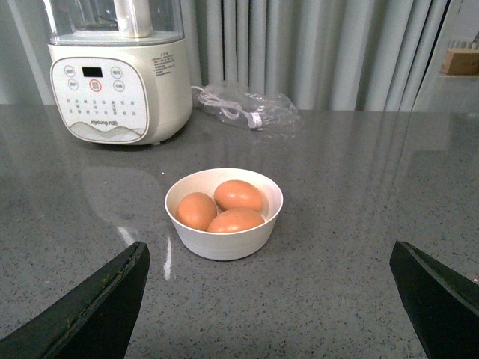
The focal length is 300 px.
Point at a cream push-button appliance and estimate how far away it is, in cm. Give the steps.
Location: (120, 76)
Edge pixels: (51, 75), (187, 64)
Size in pixels = sqrt((187 - 51)**2 + (75 - 64)**2) = 136 px
Real size ~ 21.0 cm
Distance = focal length * real size / size in pixels = 300 * 21.0 / 136 = 46.3 cm
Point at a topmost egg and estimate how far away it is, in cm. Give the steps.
Location: (235, 194)
Edge pixels: (214, 194), (262, 196)
Size in pixels = sqrt((262 - 214)**2 + (196 - 194)**2) = 48 px
Real size ~ 5.4 cm
Distance = focal length * real size / size in pixels = 300 * 5.4 / 48 = 33.8 cm
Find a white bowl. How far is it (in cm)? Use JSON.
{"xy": [212, 246], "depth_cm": 26.9}
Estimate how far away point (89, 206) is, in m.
0.369
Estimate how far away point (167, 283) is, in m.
0.266
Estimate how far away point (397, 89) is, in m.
0.686
